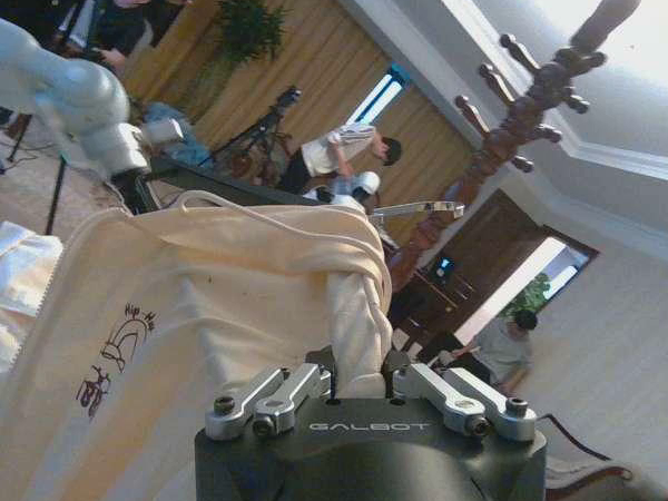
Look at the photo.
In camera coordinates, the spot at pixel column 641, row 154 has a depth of 334cm.
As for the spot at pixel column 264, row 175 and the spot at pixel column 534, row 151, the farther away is the spot at pixel column 534, row 151.
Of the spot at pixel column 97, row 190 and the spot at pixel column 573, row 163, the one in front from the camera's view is the spot at pixel column 97, row 190.
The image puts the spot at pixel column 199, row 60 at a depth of 438cm.
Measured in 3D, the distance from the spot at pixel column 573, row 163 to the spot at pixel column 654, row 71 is 164cm.
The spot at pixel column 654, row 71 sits 250cm from the camera.
